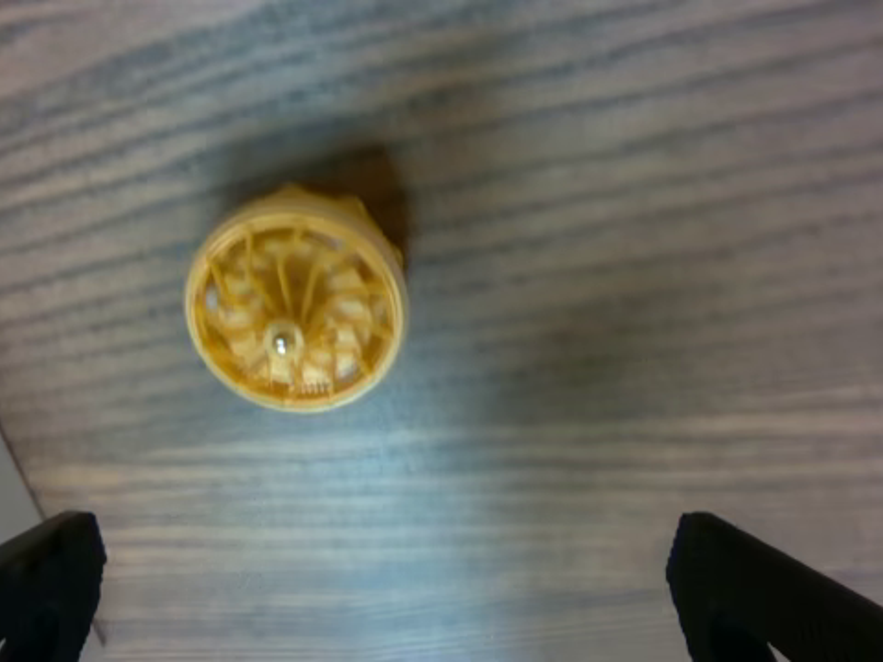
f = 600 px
Operator: Quick one: is the yellow ribbed round toy under 2.9 centimeters wide? Write 1 for yes and 0 for no.
Robot: 0
